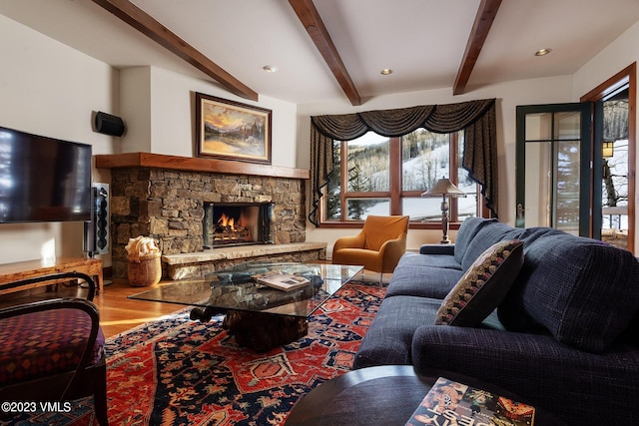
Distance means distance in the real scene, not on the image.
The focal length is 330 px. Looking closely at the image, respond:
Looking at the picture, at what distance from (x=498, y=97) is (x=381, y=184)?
6.38 ft

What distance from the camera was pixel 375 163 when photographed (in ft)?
16.9

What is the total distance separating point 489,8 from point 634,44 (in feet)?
5.54

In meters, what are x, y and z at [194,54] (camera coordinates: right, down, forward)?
(-1.31, -1.66, 3.45)

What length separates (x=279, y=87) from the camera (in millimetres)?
4559

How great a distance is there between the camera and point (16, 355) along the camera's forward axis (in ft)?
3.59

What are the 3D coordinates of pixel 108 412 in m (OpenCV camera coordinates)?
(-0.91, 0.86, 1.41)

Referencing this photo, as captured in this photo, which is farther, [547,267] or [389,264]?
[389,264]

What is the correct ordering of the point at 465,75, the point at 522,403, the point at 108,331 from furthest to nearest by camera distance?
the point at 465,75, the point at 108,331, the point at 522,403

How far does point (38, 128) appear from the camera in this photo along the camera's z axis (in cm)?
328

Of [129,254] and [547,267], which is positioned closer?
[547,267]

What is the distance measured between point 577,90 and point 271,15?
3864mm

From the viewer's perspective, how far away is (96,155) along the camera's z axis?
12.6ft

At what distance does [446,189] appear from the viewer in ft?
13.3

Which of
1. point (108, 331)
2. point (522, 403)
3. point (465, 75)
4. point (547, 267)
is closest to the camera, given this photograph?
point (522, 403)

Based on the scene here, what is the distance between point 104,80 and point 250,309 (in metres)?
3.74

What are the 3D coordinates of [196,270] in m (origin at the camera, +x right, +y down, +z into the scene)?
(-1.53, 0.72, 4.08)

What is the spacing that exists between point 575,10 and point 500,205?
2343mm

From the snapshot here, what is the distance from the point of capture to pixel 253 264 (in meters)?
2.93

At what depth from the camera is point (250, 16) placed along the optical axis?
112 inches

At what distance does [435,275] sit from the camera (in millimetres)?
2217

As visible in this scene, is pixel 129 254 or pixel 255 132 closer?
pixel 129 254

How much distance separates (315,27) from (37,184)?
2907 mm
